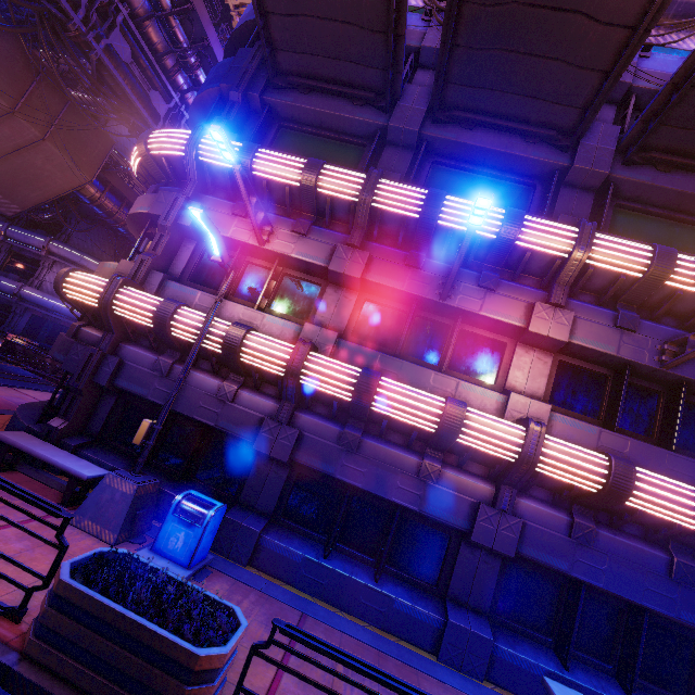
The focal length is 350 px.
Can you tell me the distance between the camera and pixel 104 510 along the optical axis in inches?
257

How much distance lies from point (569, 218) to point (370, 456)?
7.53 metres

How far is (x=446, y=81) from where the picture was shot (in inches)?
358

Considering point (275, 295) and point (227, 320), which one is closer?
point (227, 320)

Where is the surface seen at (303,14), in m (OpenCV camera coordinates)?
(-1.12, -8.51, 8.88)

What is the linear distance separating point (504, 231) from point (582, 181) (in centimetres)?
344

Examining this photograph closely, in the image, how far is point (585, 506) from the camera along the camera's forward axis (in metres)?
7.17

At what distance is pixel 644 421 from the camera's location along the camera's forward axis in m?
8.06

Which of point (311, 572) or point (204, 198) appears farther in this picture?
point (204, 198)

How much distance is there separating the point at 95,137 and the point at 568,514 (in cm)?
2614

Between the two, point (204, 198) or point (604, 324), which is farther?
point (204, 198)

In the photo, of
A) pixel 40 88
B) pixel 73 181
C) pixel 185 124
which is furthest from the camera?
pixel 185 124

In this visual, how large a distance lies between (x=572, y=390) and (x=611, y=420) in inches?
38.7

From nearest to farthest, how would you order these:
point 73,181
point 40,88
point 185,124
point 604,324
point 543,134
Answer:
point 604,324 → point 543,134 → point 40,88 → point 73,181 → point 185,124

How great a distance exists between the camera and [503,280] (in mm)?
8469

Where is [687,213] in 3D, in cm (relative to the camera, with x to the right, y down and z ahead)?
(882, -347, 900)

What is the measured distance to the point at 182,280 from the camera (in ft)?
32.5

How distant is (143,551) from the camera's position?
627 centimetres

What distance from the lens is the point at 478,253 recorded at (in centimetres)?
863

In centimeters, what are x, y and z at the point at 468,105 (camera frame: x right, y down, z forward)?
(327, -653, 939)

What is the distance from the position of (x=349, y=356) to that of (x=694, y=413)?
808cm

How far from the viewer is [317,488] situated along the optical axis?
27.4 ft

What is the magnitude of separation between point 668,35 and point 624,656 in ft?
49.9
